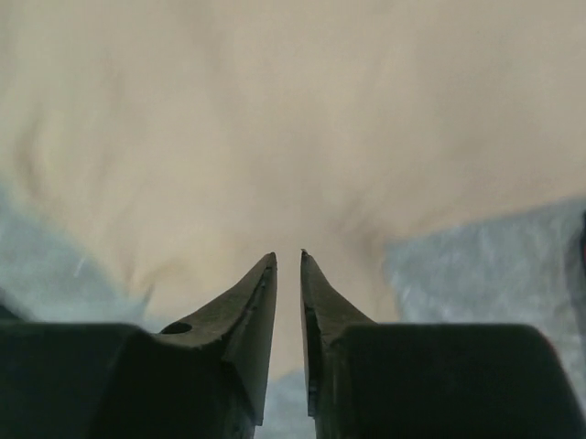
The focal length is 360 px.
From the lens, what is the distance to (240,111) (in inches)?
9.29

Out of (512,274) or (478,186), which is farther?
(512,274)

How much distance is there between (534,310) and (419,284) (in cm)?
12.5

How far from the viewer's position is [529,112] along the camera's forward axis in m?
0.250

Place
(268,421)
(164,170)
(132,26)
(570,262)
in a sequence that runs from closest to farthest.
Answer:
(132,26)
(164,170)
(570,262)
(268,421)

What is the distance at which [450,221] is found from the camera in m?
0.287

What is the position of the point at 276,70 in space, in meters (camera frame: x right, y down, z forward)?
(-0.015, -0.092, 0.226)

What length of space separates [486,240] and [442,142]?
100 mm

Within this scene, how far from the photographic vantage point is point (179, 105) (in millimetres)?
232

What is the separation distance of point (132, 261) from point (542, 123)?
32.4cm

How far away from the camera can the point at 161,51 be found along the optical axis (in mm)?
216

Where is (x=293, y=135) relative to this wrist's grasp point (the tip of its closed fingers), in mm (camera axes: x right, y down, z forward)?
(1, -74, 97)

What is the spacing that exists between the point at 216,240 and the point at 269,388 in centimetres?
18.4

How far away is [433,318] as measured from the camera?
0.337 metres

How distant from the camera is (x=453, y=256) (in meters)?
0.304

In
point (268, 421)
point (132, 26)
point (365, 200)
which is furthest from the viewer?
point (268, 421)

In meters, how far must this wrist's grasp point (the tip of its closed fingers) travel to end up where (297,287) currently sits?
0.164

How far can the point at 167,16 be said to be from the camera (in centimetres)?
20.8

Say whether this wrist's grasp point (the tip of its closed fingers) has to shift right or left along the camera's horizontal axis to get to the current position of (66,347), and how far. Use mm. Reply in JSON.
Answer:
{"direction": "left", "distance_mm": 16}

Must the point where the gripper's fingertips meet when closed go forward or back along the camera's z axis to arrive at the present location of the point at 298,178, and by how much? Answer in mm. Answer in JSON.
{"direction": "forward", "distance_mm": 112}

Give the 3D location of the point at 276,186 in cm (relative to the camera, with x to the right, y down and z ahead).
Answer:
(-1.7, -2.3, 26.3)

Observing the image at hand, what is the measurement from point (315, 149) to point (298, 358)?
0.210 m

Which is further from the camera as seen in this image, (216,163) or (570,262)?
(570,262)

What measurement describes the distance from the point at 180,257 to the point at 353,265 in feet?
0.462

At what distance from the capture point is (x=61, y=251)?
0.276 meters

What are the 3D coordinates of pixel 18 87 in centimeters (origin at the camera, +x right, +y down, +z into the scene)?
(-17.4, -8.1, 22.0)

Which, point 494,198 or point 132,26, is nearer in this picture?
point 132,26
